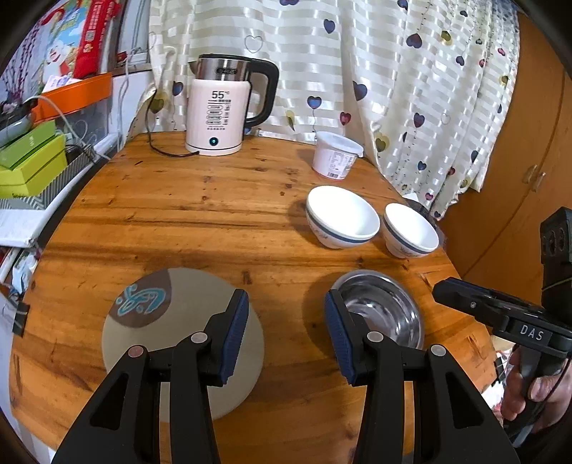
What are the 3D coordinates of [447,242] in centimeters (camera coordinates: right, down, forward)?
(85.4, 1.5, 91.9)

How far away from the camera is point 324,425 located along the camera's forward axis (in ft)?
0.499

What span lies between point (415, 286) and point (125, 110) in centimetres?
89.4

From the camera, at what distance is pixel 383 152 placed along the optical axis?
72.4 cm

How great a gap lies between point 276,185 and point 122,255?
302 millimetres

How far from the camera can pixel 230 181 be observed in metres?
0.399

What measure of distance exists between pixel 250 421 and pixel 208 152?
0.499m

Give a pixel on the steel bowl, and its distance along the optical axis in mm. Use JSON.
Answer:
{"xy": [382, 311], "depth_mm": 252}

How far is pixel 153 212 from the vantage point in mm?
299

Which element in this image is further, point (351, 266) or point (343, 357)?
point (351, 266)

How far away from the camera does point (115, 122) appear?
482 millimetres

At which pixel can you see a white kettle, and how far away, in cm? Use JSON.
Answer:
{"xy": [218, 114], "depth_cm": 40.2}

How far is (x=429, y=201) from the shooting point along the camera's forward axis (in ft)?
2.968

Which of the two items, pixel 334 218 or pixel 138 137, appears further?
pixel 138 137

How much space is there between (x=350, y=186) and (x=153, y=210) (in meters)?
0.426

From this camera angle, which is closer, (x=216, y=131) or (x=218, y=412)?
(x=218, y=412)

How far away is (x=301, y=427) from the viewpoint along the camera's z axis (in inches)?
5.84

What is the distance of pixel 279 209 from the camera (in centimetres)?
36.9

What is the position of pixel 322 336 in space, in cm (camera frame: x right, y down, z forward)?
(4.2, 10.8, 22.5)

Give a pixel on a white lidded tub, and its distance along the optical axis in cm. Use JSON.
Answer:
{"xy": [335, 155], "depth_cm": 45.4}

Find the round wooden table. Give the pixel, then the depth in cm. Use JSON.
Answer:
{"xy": [200, 214], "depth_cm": 31.8}
